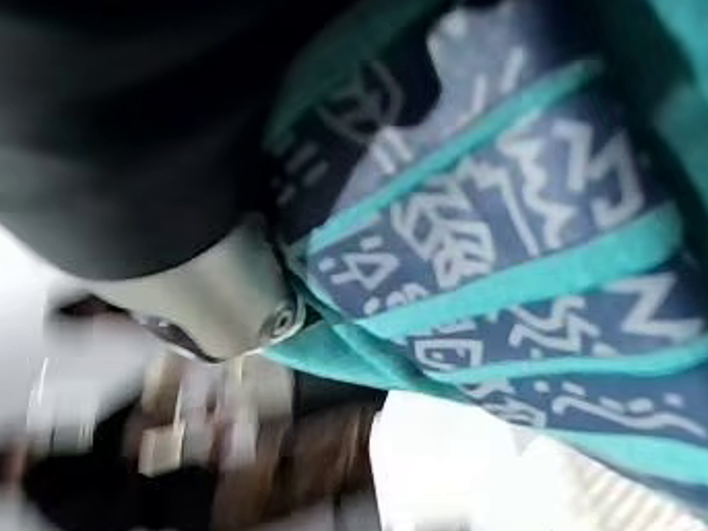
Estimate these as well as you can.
### what is distance between the spot at (x=455, y=323) and the spot at (x=494, y=151)
Report lengths in inches.
0.8 in

### dist the spot at (x=680, y=496) to the spot at (x=234, y=348)? Report lengths in inches.
2.3 in

### What is the depth value of the spot at (x=455, y=323)? Report lengths in inches.
2.6 in

### Could you estimate how far the spot at (x=182, y=211) is from the camera? Report lengths in inches.
2.7 in

### depth check: the spot at (x=234, y=348) vs the spot at (x=494, y=151), which is farther
the spot at (x=234, y=348)

